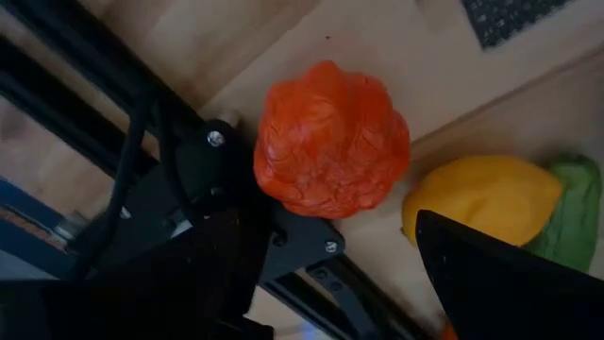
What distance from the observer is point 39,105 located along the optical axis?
7.36 inches

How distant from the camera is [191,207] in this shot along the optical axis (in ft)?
0.608

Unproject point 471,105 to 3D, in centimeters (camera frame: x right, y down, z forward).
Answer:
(9.1, -3.7, 16.6)

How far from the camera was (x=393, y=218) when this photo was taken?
0.227 m

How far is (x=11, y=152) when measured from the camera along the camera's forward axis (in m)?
0.230

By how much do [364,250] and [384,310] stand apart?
0.064 meters

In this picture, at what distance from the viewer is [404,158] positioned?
142mm

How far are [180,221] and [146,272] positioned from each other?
15.1 cm

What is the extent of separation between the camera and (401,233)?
23.7 centimetres

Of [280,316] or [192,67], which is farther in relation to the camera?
[280,316]

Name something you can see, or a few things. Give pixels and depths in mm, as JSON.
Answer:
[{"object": "orange-red crinkled fruit", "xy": [329, 140], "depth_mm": 122}]

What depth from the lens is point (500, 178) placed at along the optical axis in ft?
0.502

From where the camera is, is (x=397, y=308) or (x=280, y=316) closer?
(x=397, y=308)

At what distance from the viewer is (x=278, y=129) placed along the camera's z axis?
127mm

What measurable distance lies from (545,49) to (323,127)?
11.7 centimetres

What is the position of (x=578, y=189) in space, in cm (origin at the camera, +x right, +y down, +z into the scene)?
(15.1, 0.9, 16.6)

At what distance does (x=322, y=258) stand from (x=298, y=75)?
0.128 m

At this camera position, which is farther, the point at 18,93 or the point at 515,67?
the point at 18,93
